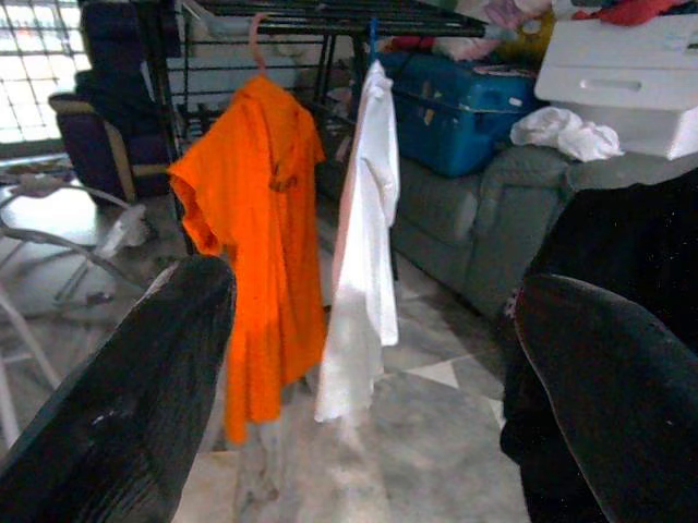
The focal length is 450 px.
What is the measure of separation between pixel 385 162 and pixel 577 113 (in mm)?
589

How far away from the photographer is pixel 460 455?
95.3cm

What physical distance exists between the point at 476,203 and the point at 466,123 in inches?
8.12

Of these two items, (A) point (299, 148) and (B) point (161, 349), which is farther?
(A) point (299, 148)

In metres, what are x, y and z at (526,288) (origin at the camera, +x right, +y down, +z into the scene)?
(0.040, 0.006, 0.100)

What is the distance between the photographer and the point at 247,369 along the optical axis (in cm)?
77.3

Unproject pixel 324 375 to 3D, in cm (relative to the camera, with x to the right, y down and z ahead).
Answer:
(-4.8, 19.7, 75.4)

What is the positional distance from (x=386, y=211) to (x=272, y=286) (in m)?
0.262

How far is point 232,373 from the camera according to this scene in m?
0.761

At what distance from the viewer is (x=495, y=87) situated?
1098mm

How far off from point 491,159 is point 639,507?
122.6 cm

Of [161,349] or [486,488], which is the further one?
[486,488]

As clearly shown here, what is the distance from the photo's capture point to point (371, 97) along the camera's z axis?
70.0cm

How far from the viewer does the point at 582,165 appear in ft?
3.110

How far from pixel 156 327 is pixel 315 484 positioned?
0.929m

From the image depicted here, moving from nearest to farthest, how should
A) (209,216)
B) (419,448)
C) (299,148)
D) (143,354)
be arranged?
1. (143,354)
2. (209,216)
3. (299,148)
4. (419,448)

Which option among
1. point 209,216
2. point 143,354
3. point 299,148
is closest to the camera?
point 143,354

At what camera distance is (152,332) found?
6.7 centimetres

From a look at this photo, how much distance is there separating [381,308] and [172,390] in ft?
2.565

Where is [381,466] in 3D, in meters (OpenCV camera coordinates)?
(0.061, 0.436, 0.924)

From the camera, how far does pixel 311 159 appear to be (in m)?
0.788

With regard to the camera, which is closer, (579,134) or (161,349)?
(161,349)

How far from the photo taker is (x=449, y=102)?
1.120 m
